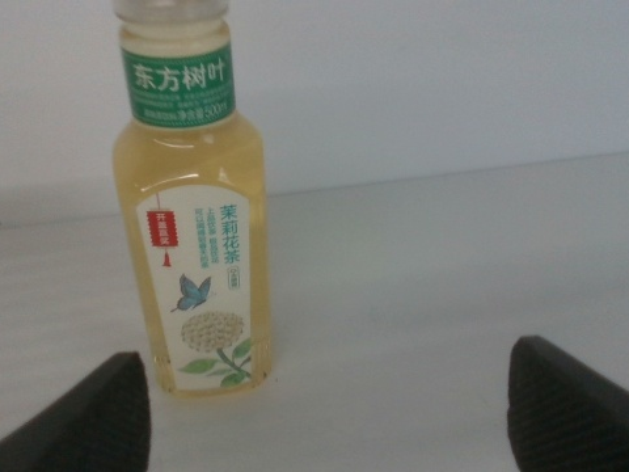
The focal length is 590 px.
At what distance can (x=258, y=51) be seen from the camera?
0.377 metres

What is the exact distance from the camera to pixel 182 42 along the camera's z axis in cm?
20.3

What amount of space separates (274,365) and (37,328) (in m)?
0.139

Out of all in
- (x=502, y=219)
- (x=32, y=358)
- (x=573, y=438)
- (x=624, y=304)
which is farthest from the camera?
(x=502, y=219)

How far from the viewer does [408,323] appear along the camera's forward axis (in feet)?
1.128

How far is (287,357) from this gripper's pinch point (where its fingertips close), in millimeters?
208

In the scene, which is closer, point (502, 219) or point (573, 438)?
point (573, 438)

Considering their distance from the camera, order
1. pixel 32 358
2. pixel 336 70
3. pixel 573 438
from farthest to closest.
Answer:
pixel 336 70, pixel 32 358, pixel 573 438

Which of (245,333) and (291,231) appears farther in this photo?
(291,231)

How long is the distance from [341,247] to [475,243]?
0.304 ft

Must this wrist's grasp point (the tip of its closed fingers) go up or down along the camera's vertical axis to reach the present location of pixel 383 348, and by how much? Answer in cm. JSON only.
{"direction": "down", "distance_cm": 3.3}

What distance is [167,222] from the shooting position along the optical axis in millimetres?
231

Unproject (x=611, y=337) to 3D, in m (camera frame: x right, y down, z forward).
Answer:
(0.168, 0.058, 0.336)

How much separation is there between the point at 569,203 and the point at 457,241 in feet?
0.346

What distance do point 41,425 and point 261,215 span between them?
0.165 m

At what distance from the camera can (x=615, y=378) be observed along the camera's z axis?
0.311m

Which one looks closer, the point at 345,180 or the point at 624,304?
the point at 624,304

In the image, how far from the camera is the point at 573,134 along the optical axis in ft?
1.594

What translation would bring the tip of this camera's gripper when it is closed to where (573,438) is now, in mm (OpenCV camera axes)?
(36, 2, -26)

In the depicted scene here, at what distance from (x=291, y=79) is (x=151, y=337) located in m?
0.200

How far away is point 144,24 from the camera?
19.9cm

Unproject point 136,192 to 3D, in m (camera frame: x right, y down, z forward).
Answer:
(-0.067, -0.017, 0.225)

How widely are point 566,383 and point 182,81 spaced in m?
0.163

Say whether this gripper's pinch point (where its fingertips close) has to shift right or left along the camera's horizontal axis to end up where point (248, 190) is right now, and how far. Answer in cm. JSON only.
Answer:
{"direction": "left", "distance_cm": 3.1}

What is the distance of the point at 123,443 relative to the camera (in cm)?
10.0

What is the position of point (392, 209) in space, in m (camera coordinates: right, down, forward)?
(0.058, -0.020, 0.440)

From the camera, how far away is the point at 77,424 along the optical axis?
0.280ft
